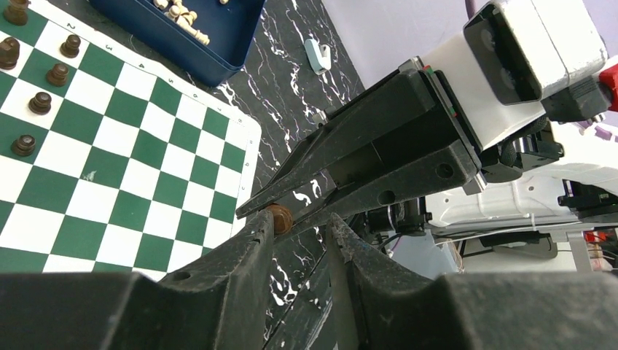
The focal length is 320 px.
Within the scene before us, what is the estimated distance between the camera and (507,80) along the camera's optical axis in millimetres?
138

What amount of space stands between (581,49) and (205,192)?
0.377 meters

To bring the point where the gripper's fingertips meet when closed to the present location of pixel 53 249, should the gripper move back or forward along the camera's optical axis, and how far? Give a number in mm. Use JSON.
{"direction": "forward", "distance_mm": 133}

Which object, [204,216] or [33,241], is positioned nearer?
[33,241]

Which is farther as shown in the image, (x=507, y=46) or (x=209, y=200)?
(x=209, y=200)

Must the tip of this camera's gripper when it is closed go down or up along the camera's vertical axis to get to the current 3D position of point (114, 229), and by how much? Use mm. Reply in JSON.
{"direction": "down", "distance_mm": 35}

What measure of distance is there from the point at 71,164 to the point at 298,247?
324 mm

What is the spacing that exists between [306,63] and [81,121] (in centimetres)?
41.8

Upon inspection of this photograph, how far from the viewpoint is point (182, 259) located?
36.7cm

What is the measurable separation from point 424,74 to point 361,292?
12.4cm

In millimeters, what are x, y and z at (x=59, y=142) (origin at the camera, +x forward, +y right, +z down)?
(302, -236, -34)

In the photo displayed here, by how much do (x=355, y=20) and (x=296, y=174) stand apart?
668 mm

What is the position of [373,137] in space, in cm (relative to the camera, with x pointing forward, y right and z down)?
(16.4, 3.7, -2.1)

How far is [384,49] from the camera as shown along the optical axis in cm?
73.0

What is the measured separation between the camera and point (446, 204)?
544mm

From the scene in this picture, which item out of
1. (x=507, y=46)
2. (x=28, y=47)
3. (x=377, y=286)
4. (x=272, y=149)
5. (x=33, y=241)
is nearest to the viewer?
(x=377, y=286)

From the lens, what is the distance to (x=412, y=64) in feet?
0.525

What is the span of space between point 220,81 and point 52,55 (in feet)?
0.601

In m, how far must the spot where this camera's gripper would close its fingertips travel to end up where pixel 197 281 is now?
0.085

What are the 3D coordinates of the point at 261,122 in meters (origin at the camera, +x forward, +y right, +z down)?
(0.505, -0.066, -0.089)

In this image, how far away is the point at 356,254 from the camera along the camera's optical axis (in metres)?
0.089

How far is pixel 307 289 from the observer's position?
50.5cm

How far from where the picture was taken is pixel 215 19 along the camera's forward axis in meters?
0.473

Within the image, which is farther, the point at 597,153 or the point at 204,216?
the point at 204,216

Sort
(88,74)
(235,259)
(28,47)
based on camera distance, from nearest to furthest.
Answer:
(235,259) → (28,47) → (88,74)

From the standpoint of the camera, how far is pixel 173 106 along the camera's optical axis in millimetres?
397

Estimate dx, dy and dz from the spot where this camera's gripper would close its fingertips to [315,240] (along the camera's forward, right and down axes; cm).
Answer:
(39.1, 2.3, 8.9)
